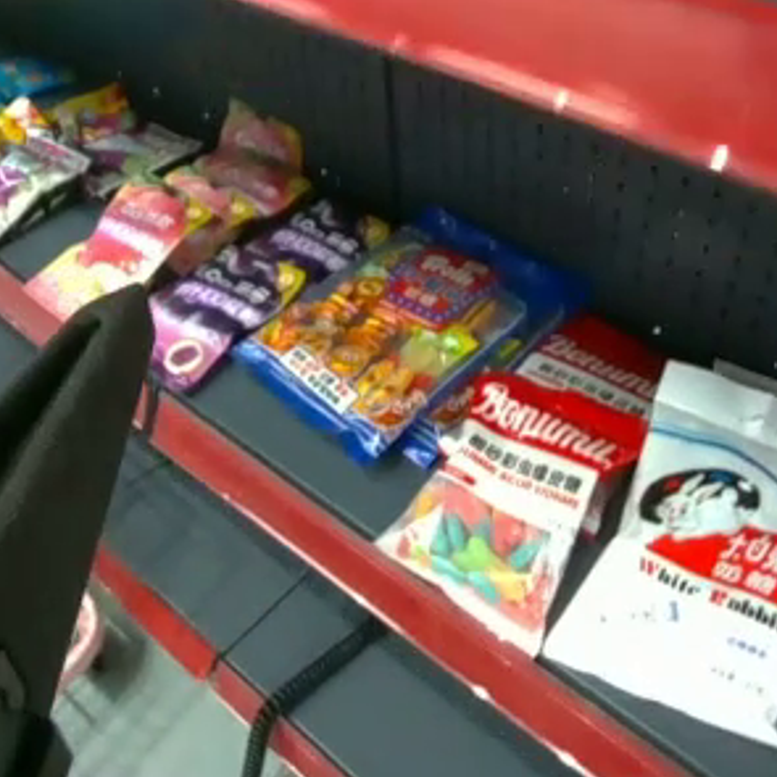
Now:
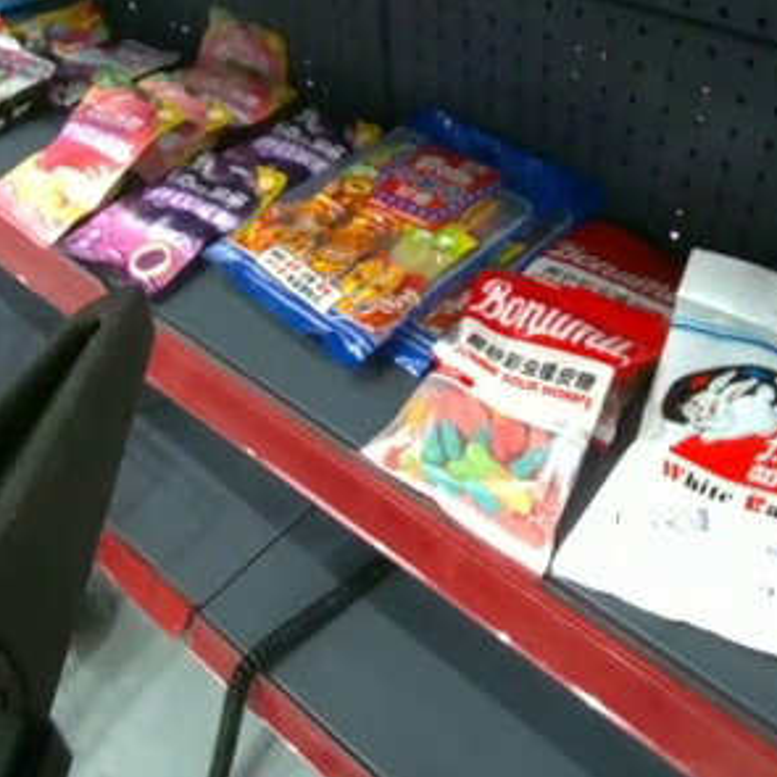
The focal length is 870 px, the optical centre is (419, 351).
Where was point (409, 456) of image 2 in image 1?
[418, 547]
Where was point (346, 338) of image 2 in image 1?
[362, 436]
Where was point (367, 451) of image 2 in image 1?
[381, 542]
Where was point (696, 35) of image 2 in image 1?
[671, 166]
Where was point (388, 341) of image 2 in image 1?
[399, 438]
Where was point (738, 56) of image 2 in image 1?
[708, 186]
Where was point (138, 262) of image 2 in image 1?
[172, 358]
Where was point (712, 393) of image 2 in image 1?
[683, 496]
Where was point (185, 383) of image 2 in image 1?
[217, 471]
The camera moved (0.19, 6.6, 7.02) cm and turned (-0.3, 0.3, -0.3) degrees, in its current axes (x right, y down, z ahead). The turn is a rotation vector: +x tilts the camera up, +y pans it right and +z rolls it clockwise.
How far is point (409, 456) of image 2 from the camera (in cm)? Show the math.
In image 1: (418, 547)
Lens distortion: small
Without the rotation = (418, 547) rotated by (0.3, -0.3, 0.3) degrees = (412, 542)
Shift in y = 542 - 456 = 86 px
Pixels from centre = 542 - 351 = 191 px
Depth = (focal length * move down - pixels from centre * move ahead) / shift = (870 * 6.6 - 191 * 7.02) / 86 = (5742 - 1340.82) / 86 = 4401.18 / 86 = 51.2 cm
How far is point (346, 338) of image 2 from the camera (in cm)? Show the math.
In image 1: (362, 436)
Lens distortion: small
Without the rotation = (362, 436) rotated by (0.3, -0.3, 0.3) degrees = (357, 431)
Shift in y = 431 - 338 = 93 px
Pixels from centre = 431 - 351 = 80 px
Depth = (focal length * move down - pixels from centre * move ahead) / shift = (870 * 6.6 - 80 * 7.02) / 93 = (5742 - 561.6) / 93 = 5180.4 / 93 = 55.7 cm
